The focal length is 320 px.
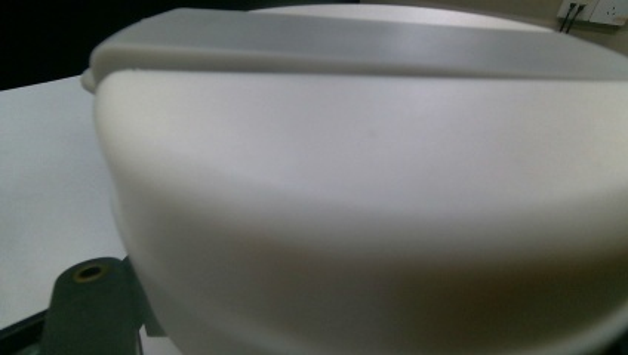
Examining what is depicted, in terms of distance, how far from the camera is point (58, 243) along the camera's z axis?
0.17 meters

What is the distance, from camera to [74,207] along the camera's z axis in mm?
190

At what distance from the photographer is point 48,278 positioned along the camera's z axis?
0.15 m

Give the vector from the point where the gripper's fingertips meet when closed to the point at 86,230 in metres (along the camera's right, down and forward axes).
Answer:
(-0.134, 0.023, 0.063)

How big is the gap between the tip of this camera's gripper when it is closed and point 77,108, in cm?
30.1

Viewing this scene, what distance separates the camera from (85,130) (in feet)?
0.86

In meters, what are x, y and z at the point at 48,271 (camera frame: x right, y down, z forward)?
(-0.128, 0.046, 0.154)

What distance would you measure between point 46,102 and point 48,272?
0.759 feet

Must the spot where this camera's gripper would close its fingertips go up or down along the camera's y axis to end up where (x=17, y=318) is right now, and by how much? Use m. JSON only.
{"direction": "down", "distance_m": 0.053}

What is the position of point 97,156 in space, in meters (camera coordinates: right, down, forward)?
(-0.158, -0.015, 0.233)

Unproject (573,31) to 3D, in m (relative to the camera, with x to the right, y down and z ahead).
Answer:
(0.827, -0.462, 1.016)

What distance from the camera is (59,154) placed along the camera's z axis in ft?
0.77

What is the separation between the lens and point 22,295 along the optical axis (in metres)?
0.14

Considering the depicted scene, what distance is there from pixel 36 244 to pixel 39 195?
46 millimetres

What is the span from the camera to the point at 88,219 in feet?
0.60

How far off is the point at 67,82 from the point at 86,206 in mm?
242

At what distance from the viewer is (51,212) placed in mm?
186

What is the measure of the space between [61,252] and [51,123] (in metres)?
0.17

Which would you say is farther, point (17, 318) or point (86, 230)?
point (86, 230)

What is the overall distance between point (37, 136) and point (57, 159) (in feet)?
0.15

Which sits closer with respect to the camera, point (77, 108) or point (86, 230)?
point (86, 230)

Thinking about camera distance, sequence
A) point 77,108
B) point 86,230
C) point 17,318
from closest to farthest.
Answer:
point 17,318 < point 86,230 < point 77,108

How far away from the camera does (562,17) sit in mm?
1016

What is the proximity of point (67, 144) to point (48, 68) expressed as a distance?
1.419 ft

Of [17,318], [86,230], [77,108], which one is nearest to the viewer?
[17,318]
